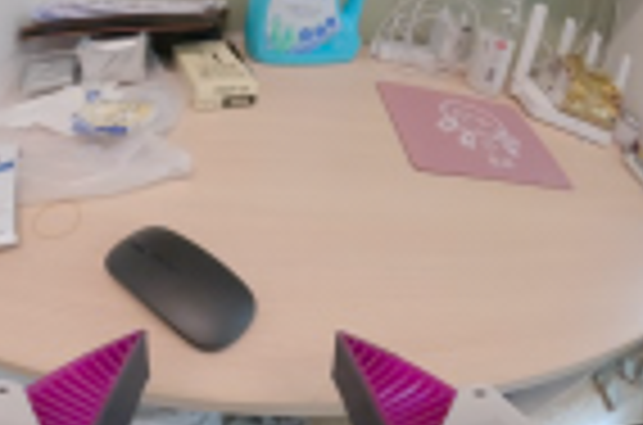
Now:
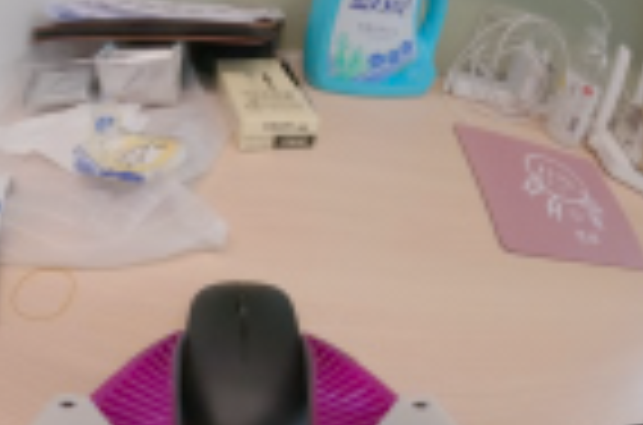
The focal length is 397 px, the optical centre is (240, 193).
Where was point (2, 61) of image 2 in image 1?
out of view
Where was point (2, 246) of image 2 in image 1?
[20, 191]
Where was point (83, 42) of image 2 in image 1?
[63, 38]
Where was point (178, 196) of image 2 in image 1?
[154, 142]
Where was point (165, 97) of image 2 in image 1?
[134, 76]
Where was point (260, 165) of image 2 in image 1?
[213, 119]
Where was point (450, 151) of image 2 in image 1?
[370, 102]
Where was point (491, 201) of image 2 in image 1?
[404, 136]
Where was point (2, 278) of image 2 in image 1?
[22, 214]
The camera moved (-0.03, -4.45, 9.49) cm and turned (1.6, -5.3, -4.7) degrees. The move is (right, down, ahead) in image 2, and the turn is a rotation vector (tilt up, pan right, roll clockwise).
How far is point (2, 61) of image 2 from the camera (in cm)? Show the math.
In image 1: out of view, so can't triangulate
Depth ~ 37.9 cm
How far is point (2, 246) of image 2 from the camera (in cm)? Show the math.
In image 1: (20, 191)
Lens distortion: too large to triangulate
Depth ~ 24.3 cm
